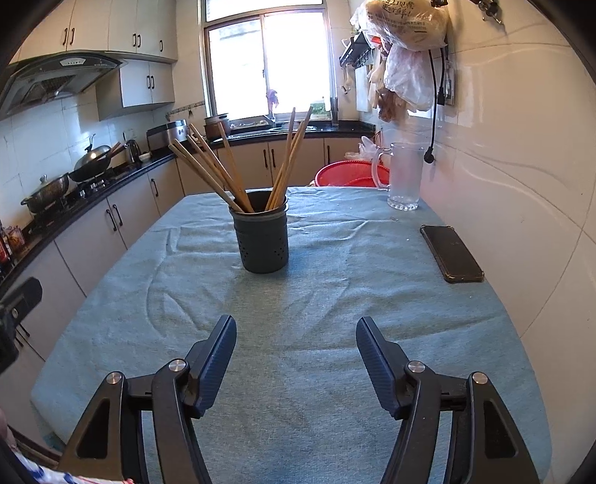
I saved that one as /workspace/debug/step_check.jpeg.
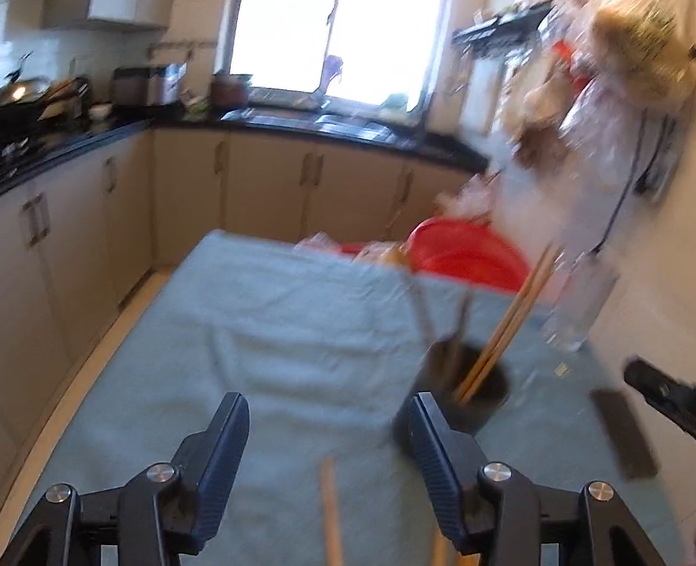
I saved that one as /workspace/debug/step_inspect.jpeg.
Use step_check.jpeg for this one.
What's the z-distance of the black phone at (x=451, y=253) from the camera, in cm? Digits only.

33.9

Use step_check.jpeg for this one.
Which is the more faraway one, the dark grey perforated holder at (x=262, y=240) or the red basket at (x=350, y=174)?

red basket

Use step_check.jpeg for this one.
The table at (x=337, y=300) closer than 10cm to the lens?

no

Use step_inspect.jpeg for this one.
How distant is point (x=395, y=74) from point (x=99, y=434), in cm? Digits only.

204.1

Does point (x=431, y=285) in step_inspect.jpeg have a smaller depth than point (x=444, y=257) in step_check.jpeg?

no

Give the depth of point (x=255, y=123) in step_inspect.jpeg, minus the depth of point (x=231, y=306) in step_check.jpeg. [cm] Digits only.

106.9

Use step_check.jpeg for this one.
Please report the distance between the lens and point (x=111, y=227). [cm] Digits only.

91.6

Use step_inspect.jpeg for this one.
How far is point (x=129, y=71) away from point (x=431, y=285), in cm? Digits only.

150.5

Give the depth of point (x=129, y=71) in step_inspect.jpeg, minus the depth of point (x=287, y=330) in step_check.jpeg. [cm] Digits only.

91.4

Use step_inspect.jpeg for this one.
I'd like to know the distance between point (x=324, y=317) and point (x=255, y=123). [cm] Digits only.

117.1

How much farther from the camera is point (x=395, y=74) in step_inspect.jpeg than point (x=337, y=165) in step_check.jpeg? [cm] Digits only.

77.7

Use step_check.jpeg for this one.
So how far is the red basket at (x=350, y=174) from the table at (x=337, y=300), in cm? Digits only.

85.2

